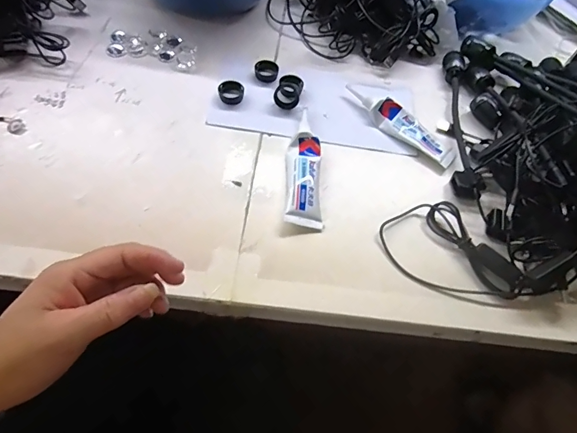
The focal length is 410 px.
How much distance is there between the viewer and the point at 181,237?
0.371m

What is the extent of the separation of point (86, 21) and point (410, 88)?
41.8cm

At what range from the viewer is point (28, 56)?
1.530 feet

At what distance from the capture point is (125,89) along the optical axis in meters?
0.459

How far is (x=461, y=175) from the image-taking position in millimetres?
423

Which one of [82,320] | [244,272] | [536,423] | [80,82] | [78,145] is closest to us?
[82,320]

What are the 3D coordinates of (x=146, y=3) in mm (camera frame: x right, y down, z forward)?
(-181, -272, 519)

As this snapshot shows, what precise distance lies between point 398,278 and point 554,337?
0.147 m

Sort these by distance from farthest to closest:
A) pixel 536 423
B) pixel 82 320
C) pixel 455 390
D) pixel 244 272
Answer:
pixel 455 390 > pixel 536 423 > pixel 244 272 > pixel 82 320

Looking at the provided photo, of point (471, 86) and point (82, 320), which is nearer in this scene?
point (82, 320)

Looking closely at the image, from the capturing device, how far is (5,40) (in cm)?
45.2

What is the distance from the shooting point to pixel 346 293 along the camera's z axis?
0.363 m

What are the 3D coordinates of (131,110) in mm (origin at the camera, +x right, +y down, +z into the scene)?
(-168, -114, 442)

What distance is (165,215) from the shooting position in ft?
1.255

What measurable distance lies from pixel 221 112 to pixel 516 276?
0.346m

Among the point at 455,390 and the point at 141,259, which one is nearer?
the point at 141,259

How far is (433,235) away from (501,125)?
0.599 feet

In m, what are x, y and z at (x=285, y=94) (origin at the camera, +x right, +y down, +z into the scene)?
(-0.003, -0.142, 0.469)

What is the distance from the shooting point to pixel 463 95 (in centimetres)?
51.4

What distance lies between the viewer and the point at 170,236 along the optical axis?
0.371 meters

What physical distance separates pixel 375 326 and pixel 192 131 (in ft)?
0.884
